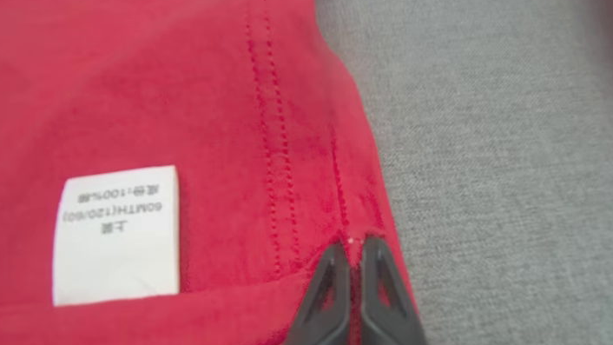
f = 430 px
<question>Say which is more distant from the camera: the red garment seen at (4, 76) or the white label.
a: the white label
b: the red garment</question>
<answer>b</answer>
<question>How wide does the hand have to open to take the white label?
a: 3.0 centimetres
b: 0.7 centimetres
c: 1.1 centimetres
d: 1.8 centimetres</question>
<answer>a</answer>
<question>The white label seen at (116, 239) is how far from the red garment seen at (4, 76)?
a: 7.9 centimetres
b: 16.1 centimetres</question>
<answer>a</answer>
